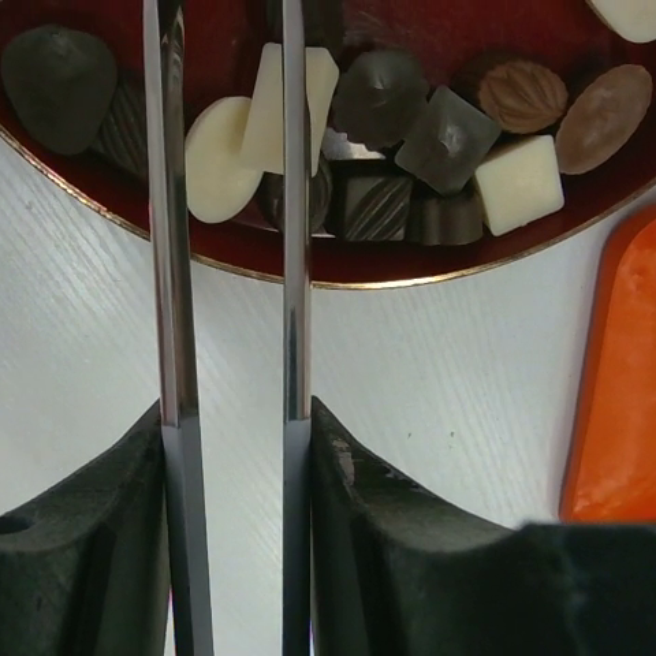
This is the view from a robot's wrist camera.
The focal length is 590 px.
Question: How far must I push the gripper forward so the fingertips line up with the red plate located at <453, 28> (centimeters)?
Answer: Estimated 11.3 centimeters.

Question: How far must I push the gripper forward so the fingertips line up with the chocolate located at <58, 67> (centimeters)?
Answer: Estimated 8.1 centimeters.

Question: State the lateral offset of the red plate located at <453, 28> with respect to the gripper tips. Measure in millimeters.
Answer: Just about 69 millimeters to the right.

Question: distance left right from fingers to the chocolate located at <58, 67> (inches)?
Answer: Close to 2.0 inches to the left.

